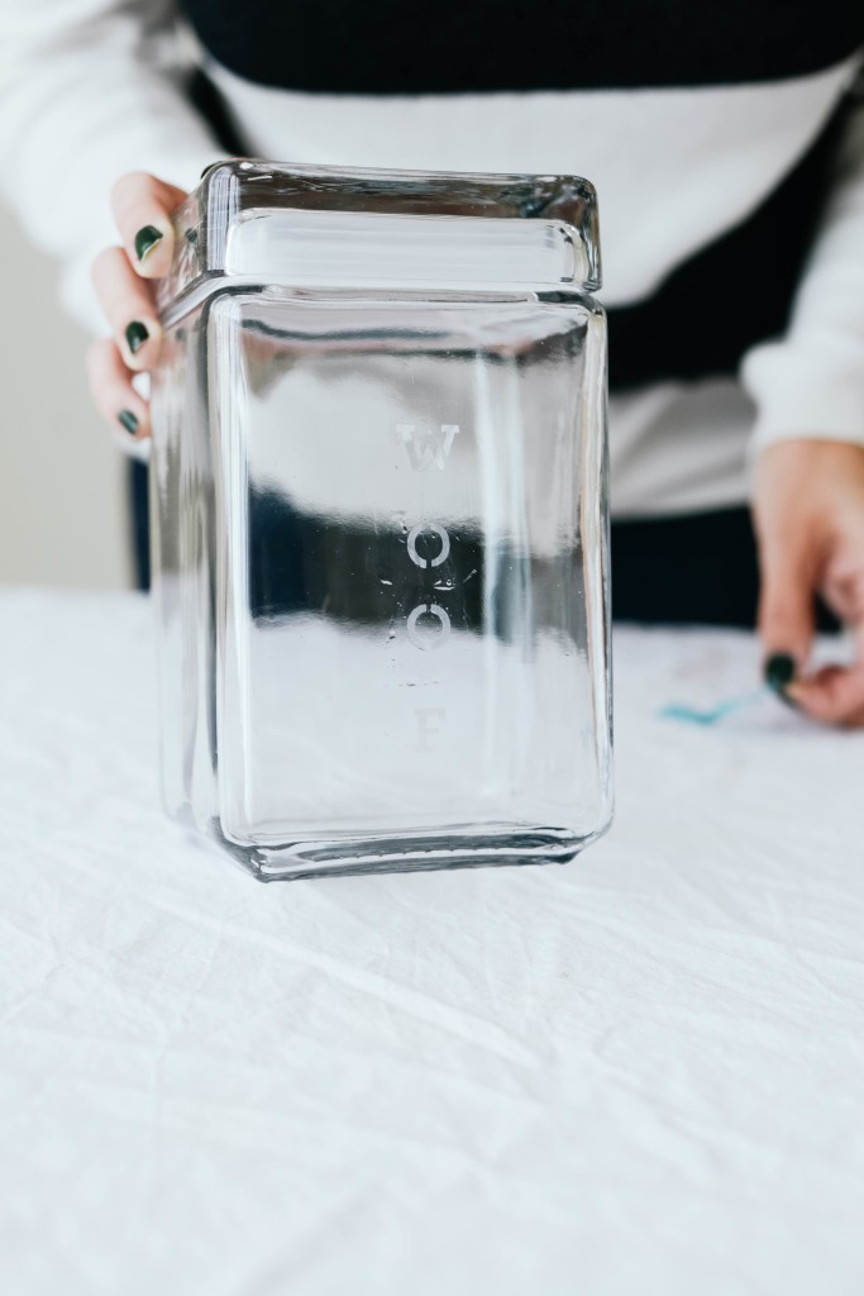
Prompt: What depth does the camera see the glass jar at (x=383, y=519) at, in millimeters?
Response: 582 mm

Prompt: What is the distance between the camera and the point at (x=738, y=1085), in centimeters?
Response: 48 cm

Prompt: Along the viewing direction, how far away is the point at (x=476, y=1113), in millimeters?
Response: 469 mm

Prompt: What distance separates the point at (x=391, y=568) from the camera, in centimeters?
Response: 58 cm

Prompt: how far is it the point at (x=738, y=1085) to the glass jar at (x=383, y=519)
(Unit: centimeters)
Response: 20 cm

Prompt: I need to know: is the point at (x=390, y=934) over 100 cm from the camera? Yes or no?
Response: no

